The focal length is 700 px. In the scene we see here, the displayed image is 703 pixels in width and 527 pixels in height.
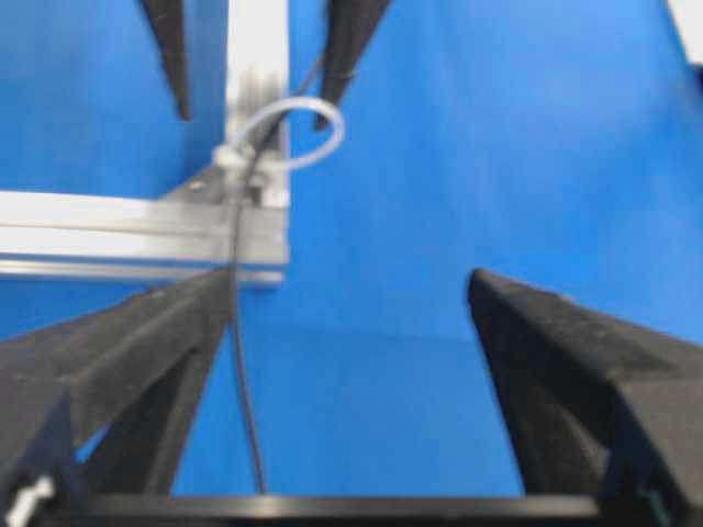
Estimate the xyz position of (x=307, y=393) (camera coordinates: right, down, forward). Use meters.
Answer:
(-0.015, 0.062, 0.320)

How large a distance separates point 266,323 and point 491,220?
142mm

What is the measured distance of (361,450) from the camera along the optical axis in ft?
1.02

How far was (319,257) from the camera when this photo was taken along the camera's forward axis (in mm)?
355

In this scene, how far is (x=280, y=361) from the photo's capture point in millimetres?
324

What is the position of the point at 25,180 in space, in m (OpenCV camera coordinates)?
(-0.154, -0.038, 0.342)

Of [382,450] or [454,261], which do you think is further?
[454,261]

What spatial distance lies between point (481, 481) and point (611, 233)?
0.559 ft

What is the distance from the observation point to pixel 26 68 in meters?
0.37

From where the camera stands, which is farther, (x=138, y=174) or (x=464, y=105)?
(x=464, y=105)

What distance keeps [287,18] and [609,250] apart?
236mm

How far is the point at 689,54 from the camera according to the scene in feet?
1.60

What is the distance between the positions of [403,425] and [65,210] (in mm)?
180

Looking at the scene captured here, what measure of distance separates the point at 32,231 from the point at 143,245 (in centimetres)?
4.8

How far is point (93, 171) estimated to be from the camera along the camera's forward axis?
0.35 m

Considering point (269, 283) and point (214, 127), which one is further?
point (214, 127)

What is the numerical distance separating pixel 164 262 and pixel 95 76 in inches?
5.33

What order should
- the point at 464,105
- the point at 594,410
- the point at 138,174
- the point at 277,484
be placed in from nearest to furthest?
1. the point at 594,410
2. the point at 277,484
3. the point at 138,174
4. the point at 464,105

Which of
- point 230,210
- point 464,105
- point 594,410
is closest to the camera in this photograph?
point 594,410

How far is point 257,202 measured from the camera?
1.084 feet

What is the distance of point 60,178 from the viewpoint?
1.138 feet

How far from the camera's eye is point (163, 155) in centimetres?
36.5

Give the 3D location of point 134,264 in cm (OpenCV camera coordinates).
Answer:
(-9.1, 0.2, 30.9)
